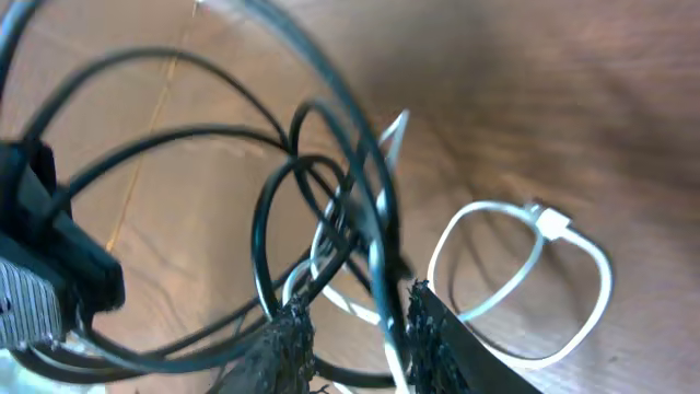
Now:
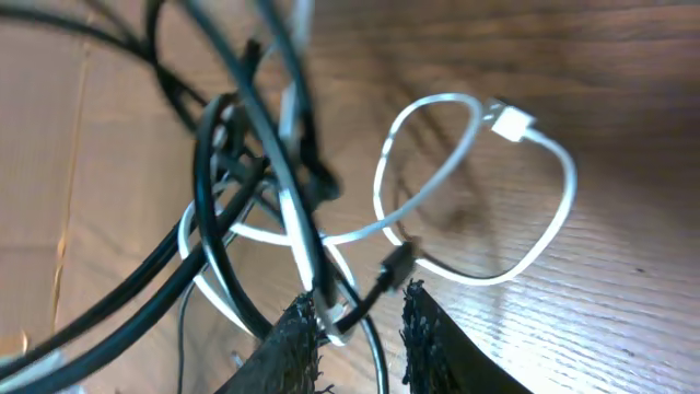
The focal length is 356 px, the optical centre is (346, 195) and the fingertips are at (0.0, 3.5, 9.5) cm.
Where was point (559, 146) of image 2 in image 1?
[596, 247]
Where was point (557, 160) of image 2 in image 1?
[593, 261]
